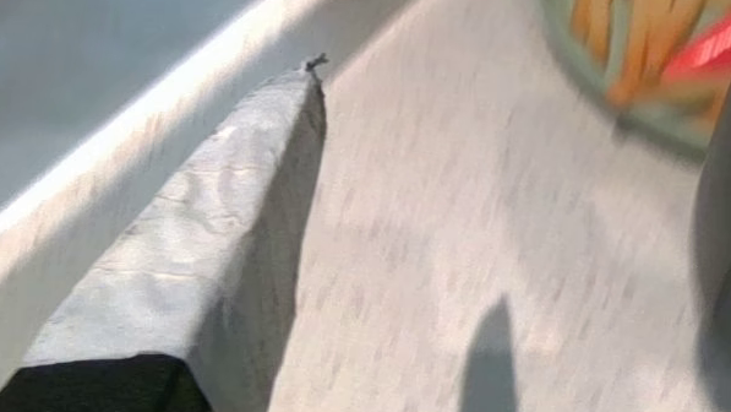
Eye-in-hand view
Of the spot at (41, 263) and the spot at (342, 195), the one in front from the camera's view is the spot at (41, 263).
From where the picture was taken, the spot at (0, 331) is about 25.3 centimeters away.
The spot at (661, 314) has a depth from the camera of 24.6 centimeters.
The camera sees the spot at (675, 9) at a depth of 29.4 centimeters.
